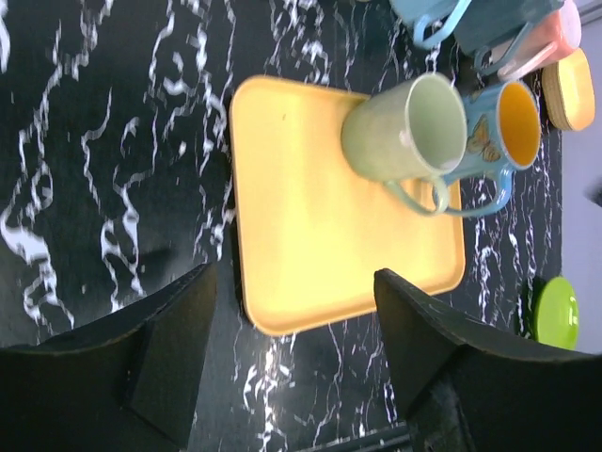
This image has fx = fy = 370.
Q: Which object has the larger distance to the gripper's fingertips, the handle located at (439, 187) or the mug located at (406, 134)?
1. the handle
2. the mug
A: 1
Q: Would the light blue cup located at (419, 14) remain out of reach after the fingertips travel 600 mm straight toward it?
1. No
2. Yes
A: 1
